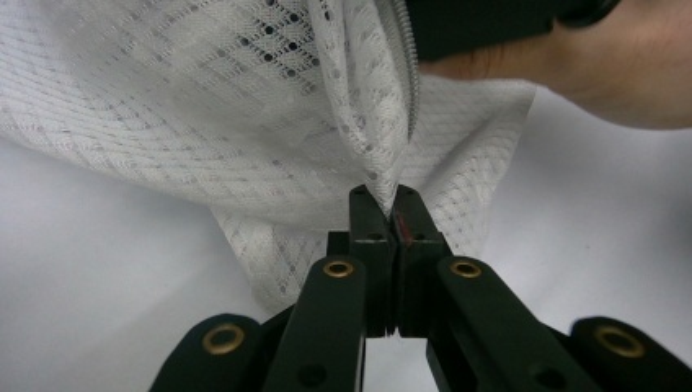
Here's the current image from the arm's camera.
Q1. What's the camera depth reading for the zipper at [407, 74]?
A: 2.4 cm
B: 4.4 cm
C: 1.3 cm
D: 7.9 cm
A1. D

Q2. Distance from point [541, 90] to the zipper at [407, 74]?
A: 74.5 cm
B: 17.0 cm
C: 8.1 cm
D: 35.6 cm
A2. B

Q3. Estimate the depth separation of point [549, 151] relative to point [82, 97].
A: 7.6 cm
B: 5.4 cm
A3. B

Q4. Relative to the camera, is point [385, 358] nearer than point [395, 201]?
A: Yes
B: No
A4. B

